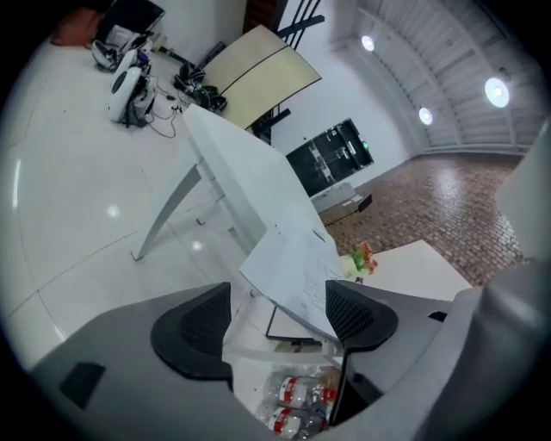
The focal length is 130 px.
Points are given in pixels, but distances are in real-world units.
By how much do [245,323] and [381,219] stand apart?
8.768 ft

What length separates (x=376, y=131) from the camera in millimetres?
3669

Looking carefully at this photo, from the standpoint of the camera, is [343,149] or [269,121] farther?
[343,149]

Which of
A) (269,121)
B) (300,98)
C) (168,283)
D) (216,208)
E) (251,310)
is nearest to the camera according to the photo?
(168,283)

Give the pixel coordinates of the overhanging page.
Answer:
(297, 276)

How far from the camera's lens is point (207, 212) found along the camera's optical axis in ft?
3.314

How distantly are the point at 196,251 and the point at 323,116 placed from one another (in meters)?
5.624

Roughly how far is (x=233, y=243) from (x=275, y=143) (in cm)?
490.9

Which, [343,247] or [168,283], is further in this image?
[343,247]

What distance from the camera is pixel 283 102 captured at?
401.4cm

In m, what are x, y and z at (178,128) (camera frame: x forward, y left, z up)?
(0.997, 1.036, 0.946)

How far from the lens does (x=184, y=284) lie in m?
0.644

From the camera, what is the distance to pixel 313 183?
506.8 cm

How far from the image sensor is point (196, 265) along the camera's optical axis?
30.40 inches

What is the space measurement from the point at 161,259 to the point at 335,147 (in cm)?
558.1

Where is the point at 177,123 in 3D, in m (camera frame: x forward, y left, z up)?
(1.001, 1.077, 1.029)

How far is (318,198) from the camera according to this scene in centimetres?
439.9

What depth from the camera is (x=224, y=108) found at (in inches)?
67.77
